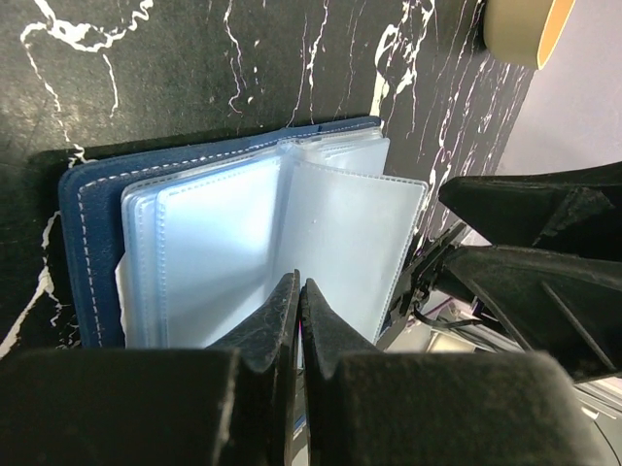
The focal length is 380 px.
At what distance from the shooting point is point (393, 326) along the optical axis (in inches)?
18.17

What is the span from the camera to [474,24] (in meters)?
0.27

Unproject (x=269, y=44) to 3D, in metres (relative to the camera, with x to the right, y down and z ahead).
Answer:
(-0.011, -0.061, 0.120)

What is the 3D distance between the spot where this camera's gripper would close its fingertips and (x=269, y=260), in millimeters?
16

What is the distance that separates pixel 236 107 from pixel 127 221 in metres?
0.05

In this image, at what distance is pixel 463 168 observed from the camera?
1.411 feet

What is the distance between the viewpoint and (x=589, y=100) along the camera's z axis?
58.6cm

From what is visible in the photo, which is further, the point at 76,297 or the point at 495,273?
the point at 495,273

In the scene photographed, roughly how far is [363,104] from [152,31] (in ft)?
0.39

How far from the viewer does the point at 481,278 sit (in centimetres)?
15.9

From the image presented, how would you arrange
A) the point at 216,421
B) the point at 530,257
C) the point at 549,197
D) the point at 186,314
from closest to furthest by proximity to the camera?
the point at 216,421, the point at 186,314, the point at 530,257, the point at 549,197

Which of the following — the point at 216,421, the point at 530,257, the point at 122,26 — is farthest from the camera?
the point at 530,257

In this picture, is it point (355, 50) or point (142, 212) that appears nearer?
point (142, 212)

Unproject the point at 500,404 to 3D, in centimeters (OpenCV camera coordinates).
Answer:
(1.6, 1.4, 3.1)

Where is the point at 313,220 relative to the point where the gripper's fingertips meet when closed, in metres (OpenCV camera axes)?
(0.005, -0.025, 0.002)

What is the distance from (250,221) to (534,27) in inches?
9.86

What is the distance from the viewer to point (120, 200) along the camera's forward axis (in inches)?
3.52

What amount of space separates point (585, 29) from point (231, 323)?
27.50 inches

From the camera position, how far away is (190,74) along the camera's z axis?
10.1 cm

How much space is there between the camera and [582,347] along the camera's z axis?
16.3cm

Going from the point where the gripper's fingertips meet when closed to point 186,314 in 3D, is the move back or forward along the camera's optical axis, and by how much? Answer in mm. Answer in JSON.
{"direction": "back", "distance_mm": 29}

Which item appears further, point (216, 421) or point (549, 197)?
point (549, 197)

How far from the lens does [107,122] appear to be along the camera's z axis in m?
0.09

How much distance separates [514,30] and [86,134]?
29.0 centimetres

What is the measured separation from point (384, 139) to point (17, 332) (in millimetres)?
157

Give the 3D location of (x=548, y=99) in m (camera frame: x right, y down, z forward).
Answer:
(0.399, -0.222, 0.614)

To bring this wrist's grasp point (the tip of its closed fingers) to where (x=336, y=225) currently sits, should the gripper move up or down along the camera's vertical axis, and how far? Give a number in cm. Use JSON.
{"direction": "up", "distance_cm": 2.3}
